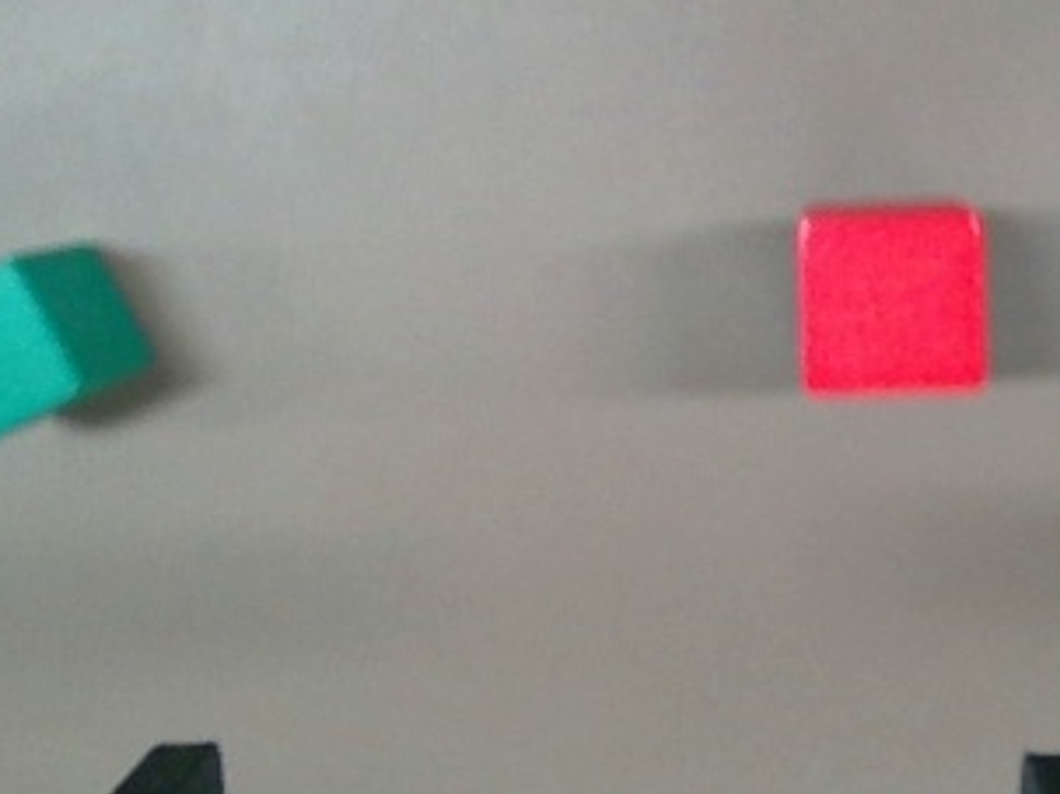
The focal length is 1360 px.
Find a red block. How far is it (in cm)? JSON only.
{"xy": [893, 281], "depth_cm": 39.8}
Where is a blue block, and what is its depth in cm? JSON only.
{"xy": [36, 334], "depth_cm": 43.7}
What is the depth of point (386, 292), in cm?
47.7
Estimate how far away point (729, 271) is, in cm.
46.6
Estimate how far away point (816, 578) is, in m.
0.478
